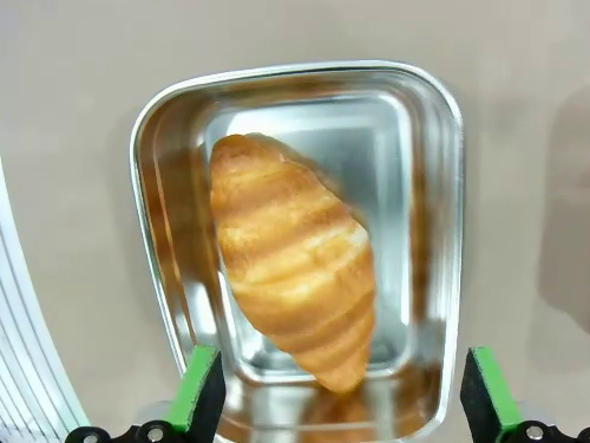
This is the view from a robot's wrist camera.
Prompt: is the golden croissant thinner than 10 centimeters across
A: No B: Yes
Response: B

